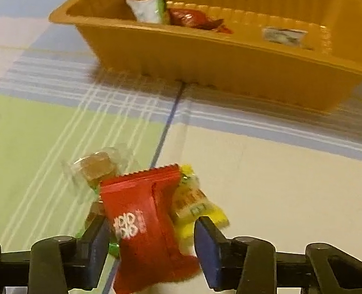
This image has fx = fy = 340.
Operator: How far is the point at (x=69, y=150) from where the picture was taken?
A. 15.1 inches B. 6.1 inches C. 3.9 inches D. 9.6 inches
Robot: D
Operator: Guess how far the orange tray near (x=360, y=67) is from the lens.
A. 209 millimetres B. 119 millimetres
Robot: A
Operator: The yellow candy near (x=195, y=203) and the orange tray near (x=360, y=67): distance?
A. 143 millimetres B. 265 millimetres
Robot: A
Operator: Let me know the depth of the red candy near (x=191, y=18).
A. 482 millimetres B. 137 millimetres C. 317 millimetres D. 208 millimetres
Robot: C
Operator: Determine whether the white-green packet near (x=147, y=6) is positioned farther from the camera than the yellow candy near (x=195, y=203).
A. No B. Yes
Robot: B
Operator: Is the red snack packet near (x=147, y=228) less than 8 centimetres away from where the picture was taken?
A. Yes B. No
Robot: B
